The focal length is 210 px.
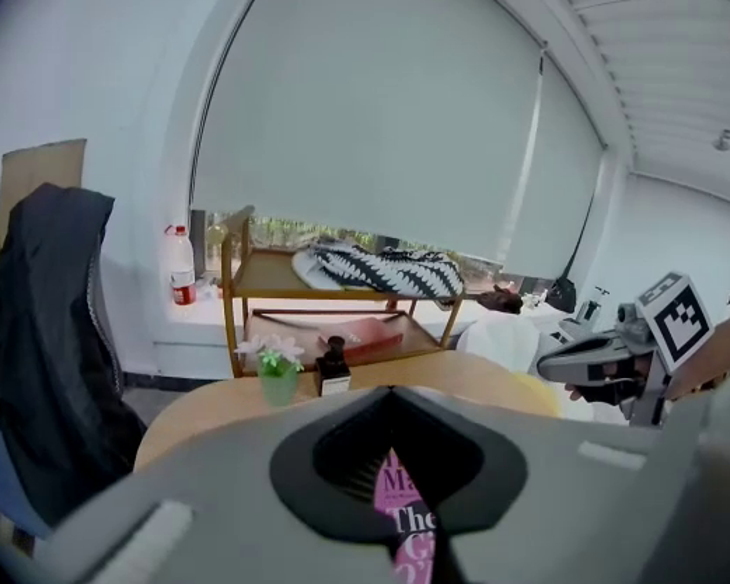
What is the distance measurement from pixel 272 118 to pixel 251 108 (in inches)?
3.56

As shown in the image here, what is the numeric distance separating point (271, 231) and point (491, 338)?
1284mm

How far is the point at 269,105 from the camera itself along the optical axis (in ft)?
1.925

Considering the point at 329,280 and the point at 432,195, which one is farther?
the point at 432,195

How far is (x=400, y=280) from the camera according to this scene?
0.477 metres

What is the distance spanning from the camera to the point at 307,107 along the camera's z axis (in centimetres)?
62.8

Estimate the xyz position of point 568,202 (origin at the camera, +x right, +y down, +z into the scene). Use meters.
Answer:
(1.927, -0.853, 1.382)

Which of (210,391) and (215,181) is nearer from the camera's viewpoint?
(210,391)

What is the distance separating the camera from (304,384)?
1.536 ft

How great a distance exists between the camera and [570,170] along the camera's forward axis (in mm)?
1212

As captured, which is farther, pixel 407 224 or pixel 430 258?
pixel 407 224

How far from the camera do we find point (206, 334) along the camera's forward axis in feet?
2.233

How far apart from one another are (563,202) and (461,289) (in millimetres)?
1880

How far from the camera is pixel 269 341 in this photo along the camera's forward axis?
1.230ft

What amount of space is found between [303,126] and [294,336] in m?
0.762

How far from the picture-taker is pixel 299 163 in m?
0.721

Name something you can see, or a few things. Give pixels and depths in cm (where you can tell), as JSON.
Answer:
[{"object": "wooden bench", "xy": [348, 296], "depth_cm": 47.0}, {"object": "book", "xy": [404, 518]}, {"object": "striped cushion", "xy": [376, 265], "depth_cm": 48.1}]

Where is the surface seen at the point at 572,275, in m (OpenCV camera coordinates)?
(2.561, -0.184, 1.904)
